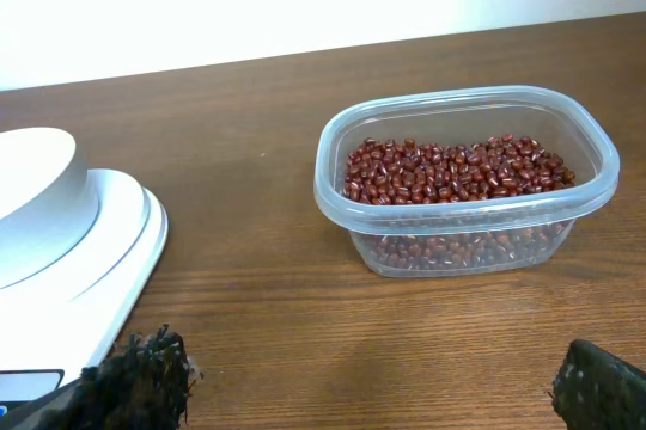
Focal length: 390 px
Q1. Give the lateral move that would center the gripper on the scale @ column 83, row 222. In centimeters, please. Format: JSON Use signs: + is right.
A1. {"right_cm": -18.9}

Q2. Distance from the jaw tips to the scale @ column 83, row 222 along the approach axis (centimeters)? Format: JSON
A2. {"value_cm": 14.8}

